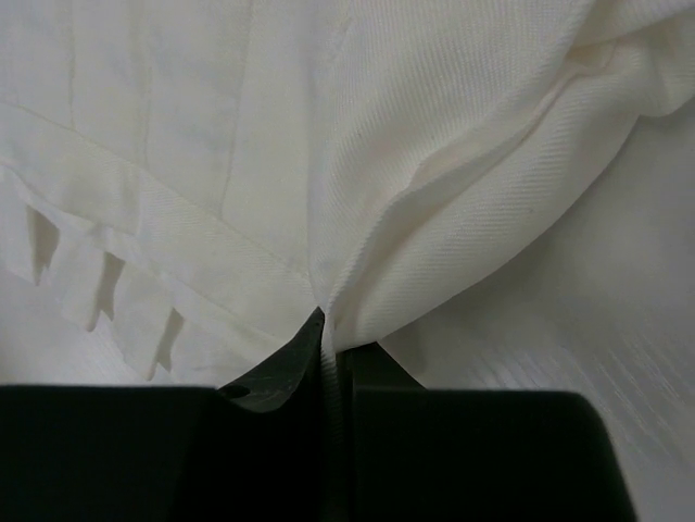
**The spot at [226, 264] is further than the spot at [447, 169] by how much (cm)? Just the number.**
6.1

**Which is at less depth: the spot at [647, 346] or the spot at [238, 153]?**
spot at [647, 346]

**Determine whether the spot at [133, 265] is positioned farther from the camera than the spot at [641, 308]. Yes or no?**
Yes.

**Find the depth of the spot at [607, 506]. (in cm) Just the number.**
2.9

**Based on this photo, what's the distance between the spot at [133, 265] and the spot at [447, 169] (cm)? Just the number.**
16.6

